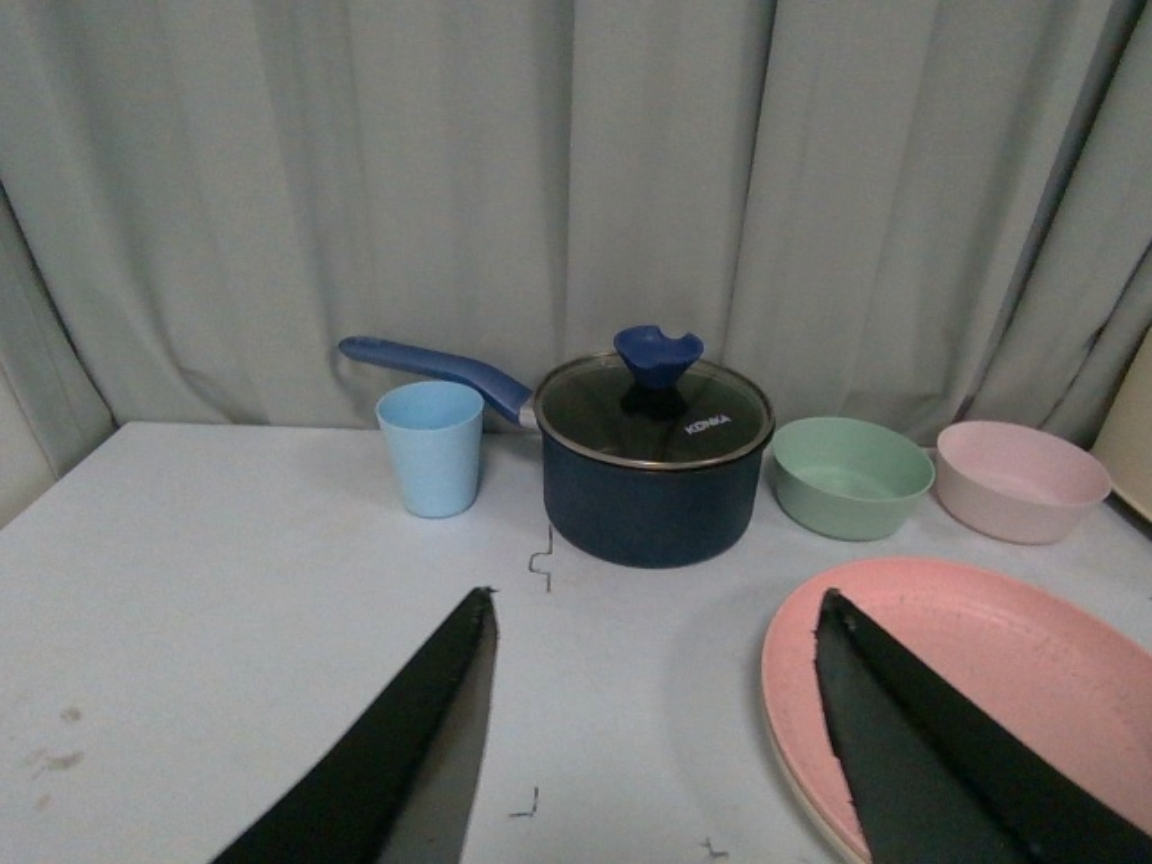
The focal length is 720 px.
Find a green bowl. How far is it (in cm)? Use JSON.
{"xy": [850, 477], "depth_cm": 60.4}
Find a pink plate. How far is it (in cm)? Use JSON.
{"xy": [1041, 665], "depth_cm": 42.1}
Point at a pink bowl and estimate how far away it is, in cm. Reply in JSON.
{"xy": [1005, 468], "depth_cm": 61.0}
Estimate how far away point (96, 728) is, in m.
0.39
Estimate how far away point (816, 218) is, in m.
0.52
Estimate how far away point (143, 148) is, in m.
0.51
